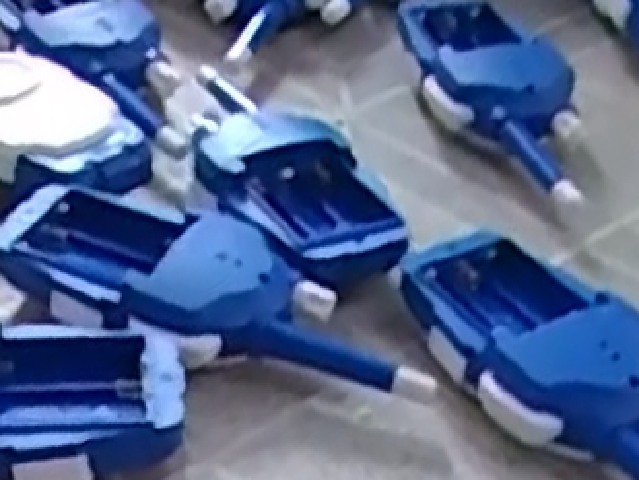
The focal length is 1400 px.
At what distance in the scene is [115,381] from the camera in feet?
1.452

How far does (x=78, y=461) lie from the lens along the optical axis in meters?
0.419

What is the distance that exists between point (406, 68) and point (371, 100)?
0.025m

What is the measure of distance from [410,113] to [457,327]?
0.555 ft

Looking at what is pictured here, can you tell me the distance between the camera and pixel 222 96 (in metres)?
0.601

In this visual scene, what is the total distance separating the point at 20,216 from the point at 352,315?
124 millimetres

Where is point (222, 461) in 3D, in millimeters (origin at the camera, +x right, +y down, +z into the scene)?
(-31, 71, 446)

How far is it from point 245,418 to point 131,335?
4.7 cm

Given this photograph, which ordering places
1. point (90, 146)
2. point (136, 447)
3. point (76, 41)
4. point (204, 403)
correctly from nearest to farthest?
point (136, 447) < point (204, 403) < point (90, 146) < point (76, 41)

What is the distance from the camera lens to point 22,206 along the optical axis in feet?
1.620

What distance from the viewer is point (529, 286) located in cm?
50.0

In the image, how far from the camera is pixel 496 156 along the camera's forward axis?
0.589 m

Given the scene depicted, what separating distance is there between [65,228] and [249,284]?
0.076m

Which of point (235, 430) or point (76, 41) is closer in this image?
point (235, 430)

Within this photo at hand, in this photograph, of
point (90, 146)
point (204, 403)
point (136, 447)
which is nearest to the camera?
point (136, 447)

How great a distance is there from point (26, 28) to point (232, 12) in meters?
0.096

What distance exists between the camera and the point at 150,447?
0.425 metres

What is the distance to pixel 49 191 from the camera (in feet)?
1.647

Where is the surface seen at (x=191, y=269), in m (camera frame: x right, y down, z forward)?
(-0.043, 0.010, 0.470)

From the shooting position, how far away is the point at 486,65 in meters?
0.591

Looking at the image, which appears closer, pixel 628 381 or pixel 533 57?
pixel 628 381

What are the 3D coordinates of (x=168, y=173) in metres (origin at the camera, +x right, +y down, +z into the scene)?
(-0.061, -0.027, 0.565)

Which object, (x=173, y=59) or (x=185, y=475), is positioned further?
(x=173, y=59)
